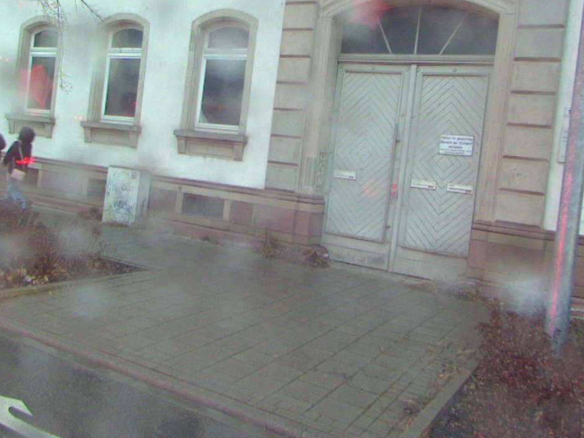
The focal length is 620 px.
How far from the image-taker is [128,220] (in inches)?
437

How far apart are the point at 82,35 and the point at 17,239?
19.7ft

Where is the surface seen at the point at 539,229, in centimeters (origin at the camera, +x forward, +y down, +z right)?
(838, 11, 320)

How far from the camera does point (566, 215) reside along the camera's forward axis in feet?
27.3

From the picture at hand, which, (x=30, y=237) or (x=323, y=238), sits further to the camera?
(x=323, y=238)

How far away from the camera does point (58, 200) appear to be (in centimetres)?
1245

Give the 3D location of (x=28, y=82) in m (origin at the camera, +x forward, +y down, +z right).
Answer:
(13.23, -2.93, -5.92)

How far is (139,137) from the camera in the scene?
453 inches

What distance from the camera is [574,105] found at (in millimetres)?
8239

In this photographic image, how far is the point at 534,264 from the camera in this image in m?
8.36

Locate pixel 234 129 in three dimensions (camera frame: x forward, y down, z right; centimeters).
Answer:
(1079, -152, -103)

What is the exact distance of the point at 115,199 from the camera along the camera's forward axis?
11.3m

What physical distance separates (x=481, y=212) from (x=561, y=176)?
1.08 m

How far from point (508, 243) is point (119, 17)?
8157 millimetres

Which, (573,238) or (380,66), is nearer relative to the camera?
(573,238)

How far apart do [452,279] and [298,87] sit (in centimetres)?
369

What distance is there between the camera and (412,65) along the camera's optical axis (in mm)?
9604

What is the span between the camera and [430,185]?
954cm

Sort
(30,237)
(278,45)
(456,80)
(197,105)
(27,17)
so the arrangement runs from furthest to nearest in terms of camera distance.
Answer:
(27,17) > (197,105) > (278,45) > (456,80) > (30,237)

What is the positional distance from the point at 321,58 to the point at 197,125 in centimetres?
269

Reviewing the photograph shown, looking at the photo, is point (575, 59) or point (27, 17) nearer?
point (575, 59)

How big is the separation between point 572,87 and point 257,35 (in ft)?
16.0

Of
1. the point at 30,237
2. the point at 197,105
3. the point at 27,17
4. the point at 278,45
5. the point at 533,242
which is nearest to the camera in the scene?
the point at 30,237
